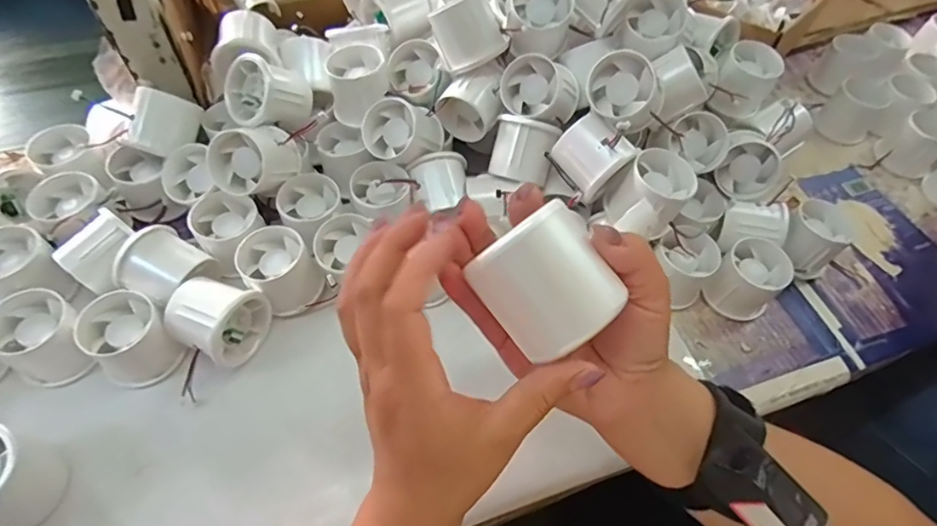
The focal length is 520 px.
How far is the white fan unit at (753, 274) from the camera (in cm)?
44.6
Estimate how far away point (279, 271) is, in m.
0.40
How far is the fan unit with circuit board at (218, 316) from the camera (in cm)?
38.9
